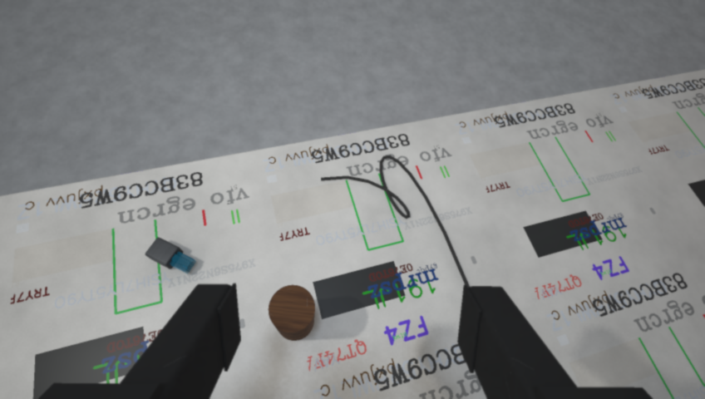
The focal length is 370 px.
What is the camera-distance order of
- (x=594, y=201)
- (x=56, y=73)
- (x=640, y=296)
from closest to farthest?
(x=640, y=296)
(x=594, y=201)
(x=56, y=73)

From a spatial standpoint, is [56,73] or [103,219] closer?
[103,219]

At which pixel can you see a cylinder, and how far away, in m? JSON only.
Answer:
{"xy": [293, 312], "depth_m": 0.236}

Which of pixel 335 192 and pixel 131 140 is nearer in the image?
pixel 335 192

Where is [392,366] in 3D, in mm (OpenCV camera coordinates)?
(31, 129, 286)

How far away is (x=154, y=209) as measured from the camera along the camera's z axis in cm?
32.0

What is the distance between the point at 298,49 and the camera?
140.8 cm

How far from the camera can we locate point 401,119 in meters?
1.317

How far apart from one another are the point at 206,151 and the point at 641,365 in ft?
3.802

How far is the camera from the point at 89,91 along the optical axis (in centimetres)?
123.2

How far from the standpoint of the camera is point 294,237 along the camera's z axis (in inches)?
12.69

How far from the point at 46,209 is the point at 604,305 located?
48.6 centimetres

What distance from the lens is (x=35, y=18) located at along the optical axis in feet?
4.396

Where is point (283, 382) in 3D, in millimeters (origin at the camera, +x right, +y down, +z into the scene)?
(-51, 135, 274)

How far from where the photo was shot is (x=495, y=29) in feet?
5.161

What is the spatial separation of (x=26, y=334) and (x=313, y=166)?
253 mm

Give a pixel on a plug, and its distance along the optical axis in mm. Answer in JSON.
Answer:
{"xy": [170, 255], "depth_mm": 291}

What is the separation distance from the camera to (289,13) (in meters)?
1.486

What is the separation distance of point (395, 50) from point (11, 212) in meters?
1.375
